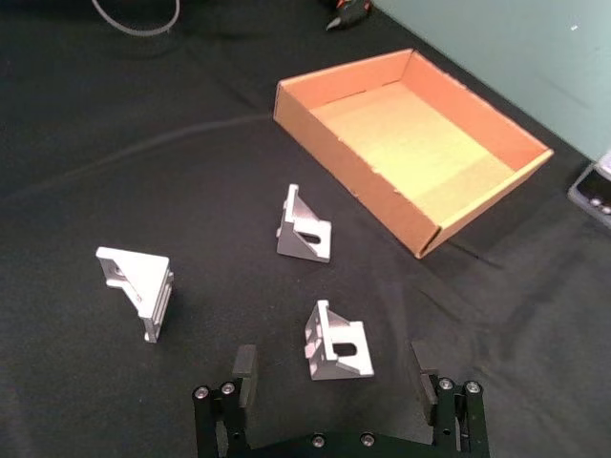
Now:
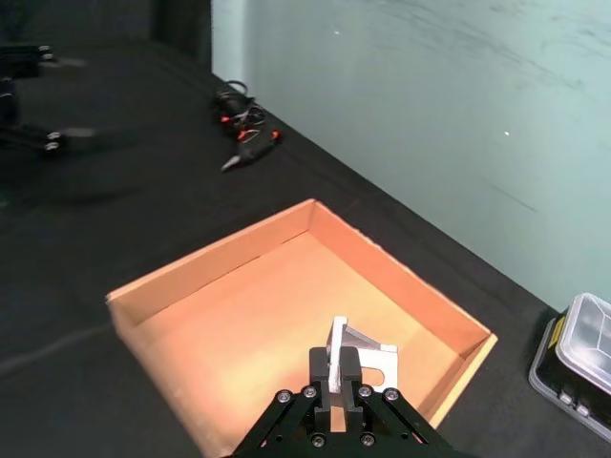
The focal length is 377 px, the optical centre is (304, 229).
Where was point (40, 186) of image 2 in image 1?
[189, 22]
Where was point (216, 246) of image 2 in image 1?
[345, 68]
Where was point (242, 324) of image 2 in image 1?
[360, 129]
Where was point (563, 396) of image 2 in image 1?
[594, 200]
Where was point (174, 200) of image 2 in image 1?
[292, 46]
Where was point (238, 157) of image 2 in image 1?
[339, 19]
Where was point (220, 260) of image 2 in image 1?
[344, 82]
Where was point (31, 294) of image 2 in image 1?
[209, 89]
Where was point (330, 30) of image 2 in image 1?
out of view
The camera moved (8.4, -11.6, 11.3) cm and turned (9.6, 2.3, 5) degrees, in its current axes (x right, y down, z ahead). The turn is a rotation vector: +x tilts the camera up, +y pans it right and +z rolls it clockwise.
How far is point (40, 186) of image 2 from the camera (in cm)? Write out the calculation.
Match in image 1: (189, 22)
Lens distortion: small
Without the rotation = (189, 22) rotated by (-9.6, -2.3, -5) degrees = (167, 106)
Parallax in x = 167 - 40 = 127 px
Pixels from centre = 167 - 304 = -137 px
Depth = (focal length × move right - pixels from centre × move ahead) / parallax = (377 × 8.4 - (-137) × 11.3) / 127 = (3166.8 - (-1548.1)) / 127 = 4714.9 / 127 = 37.1 cm
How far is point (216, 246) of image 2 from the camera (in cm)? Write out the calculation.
Match in image 1: (345, 68)
Lens distortion: small
Without the rotation = (345, 68) rotated by (-9.6, -2.3, -5) degrees = (317, 136)
Parallax in y = 136 - 246 = -110 px
Pixels from centre = 136 - 229 = -93 px
Depth = (focal length × move down - pixels from centre × move ahead) / parallax = (377 × (-11.6) - (-93) × 11.3) / (-110) = (-4373.2 - (-1050.9)) / (-110) = -3322.3 / (-110) = 30.2 cm
